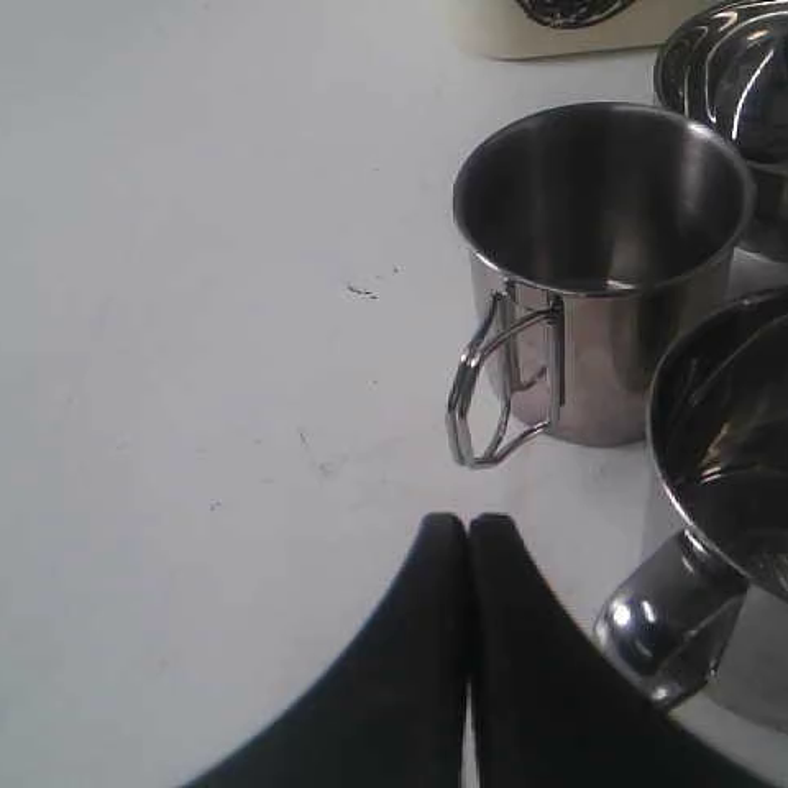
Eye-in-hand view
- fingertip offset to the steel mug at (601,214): 1.9 in to the right, then 0.8 in up, then 7.1 in forward
